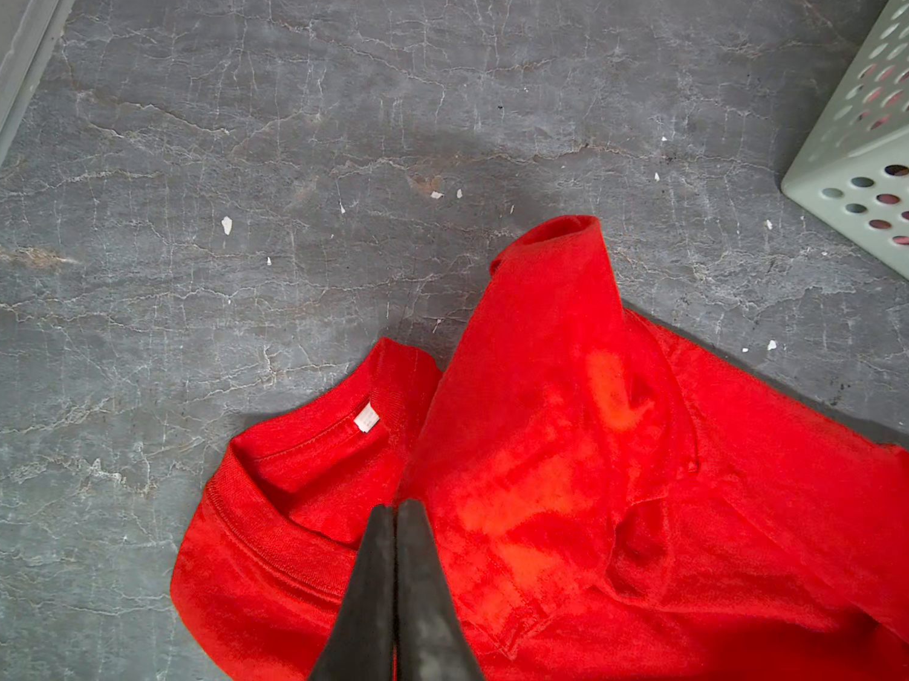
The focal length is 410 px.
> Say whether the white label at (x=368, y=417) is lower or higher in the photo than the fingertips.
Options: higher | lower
higher
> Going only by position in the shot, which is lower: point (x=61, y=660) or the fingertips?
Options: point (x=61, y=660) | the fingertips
point (x=61, y=660)
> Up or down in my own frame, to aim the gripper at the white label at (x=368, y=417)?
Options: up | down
down
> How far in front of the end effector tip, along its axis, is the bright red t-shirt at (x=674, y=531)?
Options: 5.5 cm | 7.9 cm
7.9 cm
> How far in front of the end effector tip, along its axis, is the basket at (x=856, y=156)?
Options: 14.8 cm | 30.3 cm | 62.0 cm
14.8 cm
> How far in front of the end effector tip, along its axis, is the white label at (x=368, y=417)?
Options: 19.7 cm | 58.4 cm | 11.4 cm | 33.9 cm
11.4 cm
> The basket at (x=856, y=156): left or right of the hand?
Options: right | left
right
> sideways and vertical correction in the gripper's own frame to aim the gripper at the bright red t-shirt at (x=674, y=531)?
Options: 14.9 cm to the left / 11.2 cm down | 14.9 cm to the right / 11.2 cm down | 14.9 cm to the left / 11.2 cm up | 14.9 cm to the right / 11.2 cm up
14.9 cm to the right / 11.2 cm down
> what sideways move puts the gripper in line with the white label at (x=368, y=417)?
1.4 cm to the left
